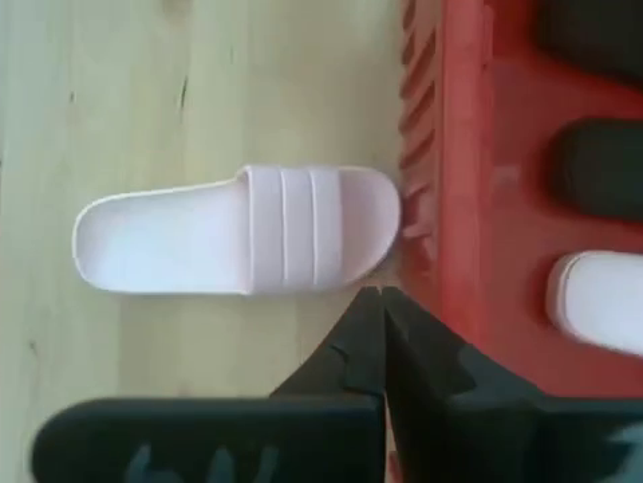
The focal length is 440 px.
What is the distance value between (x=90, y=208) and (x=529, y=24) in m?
0.41

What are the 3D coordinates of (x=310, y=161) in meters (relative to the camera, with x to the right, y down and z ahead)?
(-0.009, -0.068, 0.376)

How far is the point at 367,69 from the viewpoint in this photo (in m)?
0.39

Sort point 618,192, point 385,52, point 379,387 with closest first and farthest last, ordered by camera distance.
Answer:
point 379,387 < point 618,192 < point 385,52

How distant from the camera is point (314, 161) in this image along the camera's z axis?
14.83 inches

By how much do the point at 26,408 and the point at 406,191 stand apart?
1.144ft

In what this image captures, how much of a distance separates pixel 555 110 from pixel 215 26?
1.021 feet

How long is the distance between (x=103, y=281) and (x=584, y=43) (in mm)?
443

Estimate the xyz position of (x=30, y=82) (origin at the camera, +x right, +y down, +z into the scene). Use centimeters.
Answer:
(-23.8, -13.0, 36.6)

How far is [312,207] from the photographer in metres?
0.34

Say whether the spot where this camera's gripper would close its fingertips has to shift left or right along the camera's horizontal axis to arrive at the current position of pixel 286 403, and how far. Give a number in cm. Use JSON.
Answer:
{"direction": "left", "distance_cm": 1.9}

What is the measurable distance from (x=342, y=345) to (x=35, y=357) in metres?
0.37

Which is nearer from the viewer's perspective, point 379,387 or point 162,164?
point 379,387

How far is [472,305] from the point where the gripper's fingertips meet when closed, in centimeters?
9.4

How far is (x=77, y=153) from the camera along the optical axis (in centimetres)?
36.5

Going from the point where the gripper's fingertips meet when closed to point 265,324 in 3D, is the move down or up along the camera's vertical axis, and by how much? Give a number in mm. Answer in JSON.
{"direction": "down", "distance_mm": 51}

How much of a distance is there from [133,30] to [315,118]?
169mm

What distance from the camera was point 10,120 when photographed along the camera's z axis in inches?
14.31

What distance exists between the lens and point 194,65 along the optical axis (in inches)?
14.78

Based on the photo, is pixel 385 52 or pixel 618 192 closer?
pixel 618 192

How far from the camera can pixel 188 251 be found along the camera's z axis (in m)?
0.35

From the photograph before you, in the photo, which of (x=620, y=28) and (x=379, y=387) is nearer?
(x=379, y=387)

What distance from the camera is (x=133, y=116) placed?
14.55 inches

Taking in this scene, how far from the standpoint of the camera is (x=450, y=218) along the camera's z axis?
198 mm

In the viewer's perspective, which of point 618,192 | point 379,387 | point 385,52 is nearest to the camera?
point 379,387

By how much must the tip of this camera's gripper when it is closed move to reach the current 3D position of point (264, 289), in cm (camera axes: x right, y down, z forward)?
(-6.0, 1.9, 23.5)

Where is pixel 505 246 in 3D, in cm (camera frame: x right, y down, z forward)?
(16.3, 0.4, 37.8)
